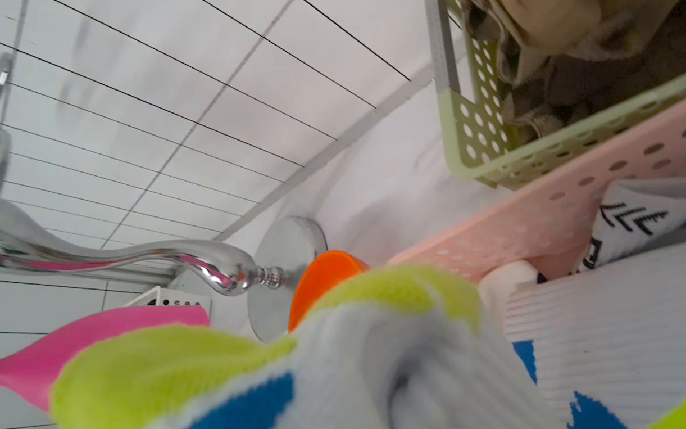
1. Is the surface at (x=212, y=175) farther from the camera than the surface at (x=286, y=19)? Answer yes or no.
Yes
2. Range to the surface at (x=94, y=277)? (in cm)
85.0 centimeters
3. Which one is more distant from the lens: the surface at (x=210, y=190) or the surface at (x=150, y=154)?
The surface at (x=210, y=190)
4. please estimate depth for the surface at (x=674, y=85)
(in cm)
13.3 centimeters
5. Depth of the surface at (x=104, y=276) from the viewer? (in cm)
85.1 centimeters
6. How long would a straight line from the surface at (x=94, y=277) to the surface at (x=674, y=85) be? (in cm)
96.5 centimeters
